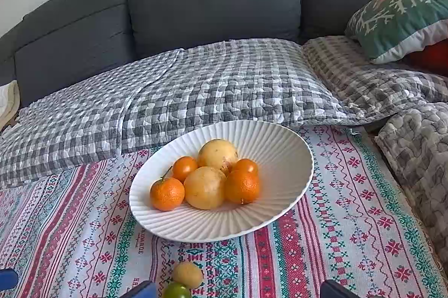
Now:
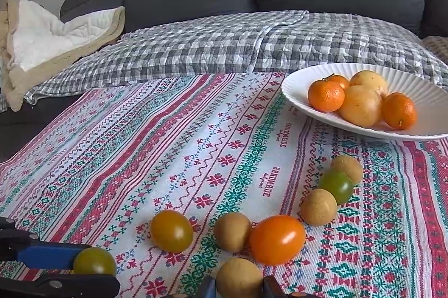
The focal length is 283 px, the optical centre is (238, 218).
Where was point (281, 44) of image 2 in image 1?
[141, 118]
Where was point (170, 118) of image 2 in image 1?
[55, 232]
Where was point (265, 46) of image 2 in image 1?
[127, 124]
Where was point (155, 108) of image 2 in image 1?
[45, 219]
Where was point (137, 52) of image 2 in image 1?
[24, 149]
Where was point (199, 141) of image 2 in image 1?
[77, 261]
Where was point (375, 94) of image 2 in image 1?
[214, 175]
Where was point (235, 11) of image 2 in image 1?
[116, 64]
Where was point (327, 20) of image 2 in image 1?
[199, 57]
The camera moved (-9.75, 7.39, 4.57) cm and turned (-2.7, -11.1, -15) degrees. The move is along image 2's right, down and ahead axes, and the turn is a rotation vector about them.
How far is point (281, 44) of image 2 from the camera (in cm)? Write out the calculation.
Match in image 1: (141, 118)
Lens distortion: too large to triangulate
Estimated depth ≈ 39.9 cm
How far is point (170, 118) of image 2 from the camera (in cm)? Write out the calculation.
Match in image 1: (55, 232)
Lens distortion: too large to triangulate
Estimated depth ≈ 33.8 cm
